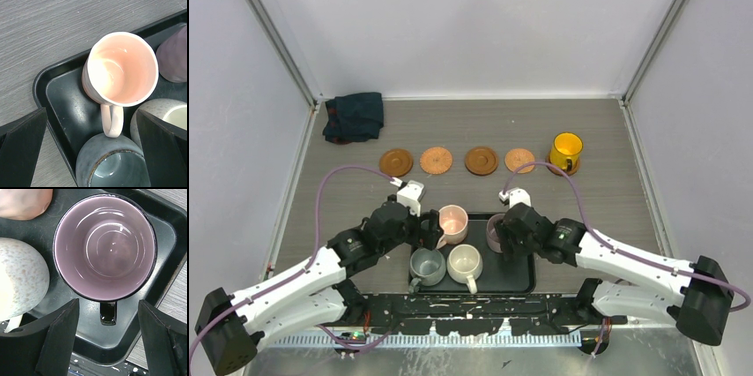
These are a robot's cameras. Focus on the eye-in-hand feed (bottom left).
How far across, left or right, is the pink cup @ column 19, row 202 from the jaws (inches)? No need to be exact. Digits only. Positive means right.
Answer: -3
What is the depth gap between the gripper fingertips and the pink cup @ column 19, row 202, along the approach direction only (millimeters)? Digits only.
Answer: 75
